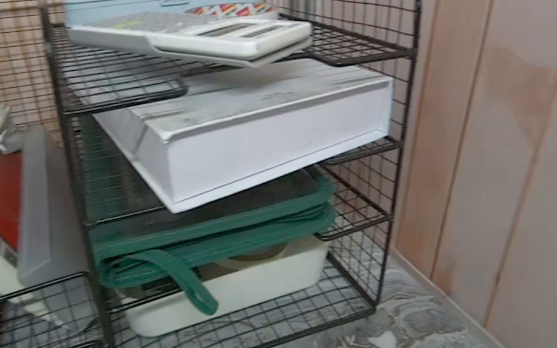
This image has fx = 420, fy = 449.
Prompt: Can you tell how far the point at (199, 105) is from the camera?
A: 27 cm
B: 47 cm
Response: A

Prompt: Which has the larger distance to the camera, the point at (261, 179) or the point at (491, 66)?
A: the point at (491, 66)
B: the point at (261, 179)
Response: A

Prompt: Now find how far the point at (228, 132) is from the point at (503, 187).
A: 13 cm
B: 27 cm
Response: B

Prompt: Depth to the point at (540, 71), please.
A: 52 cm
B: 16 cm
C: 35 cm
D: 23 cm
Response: C

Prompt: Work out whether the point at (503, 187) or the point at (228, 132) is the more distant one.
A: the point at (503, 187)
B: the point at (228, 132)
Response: A

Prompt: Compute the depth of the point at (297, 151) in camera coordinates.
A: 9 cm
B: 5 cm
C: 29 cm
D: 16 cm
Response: C

